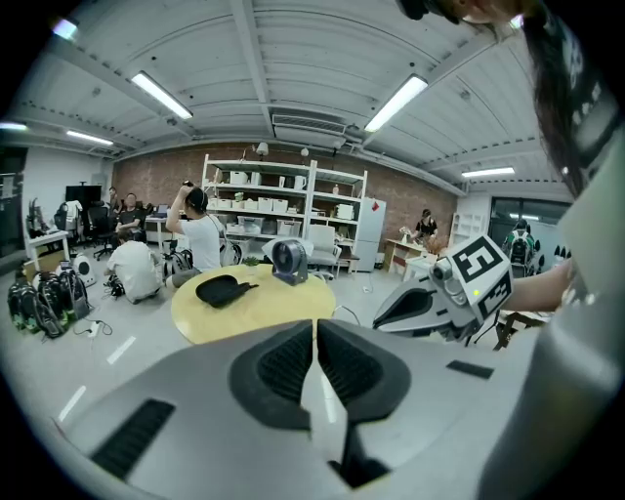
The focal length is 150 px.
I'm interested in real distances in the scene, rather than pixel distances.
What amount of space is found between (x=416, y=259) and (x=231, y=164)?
3.01 m

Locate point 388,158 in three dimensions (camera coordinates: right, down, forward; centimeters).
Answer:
(160.3, -193.0, 268.3)

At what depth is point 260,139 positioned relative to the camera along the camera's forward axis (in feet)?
8.24

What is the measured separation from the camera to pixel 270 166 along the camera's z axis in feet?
7.52

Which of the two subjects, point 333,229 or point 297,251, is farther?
point 333,229

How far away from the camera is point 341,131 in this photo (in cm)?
214.9

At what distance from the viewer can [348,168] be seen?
9.879ft

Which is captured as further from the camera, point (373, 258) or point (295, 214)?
point (373, 258)

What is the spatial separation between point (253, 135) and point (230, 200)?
4.964 ft

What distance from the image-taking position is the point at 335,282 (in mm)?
2388

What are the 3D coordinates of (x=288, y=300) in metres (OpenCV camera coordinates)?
(-0.087, 0.182, 0.495)

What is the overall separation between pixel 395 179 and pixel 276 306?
12.984 feet

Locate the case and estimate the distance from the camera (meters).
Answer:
[221, 289], 0.460 meters

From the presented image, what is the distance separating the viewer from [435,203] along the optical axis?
11.335 feet

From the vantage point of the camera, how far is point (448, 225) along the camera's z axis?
3640mm

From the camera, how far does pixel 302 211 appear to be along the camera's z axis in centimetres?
293.7

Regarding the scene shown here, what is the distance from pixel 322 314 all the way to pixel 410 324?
31.5 cm

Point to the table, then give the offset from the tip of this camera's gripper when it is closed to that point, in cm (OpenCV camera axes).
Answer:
(264,311), offset (-15.8, 13.8, 30.7)

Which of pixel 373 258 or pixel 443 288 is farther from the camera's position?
pixel 373 258
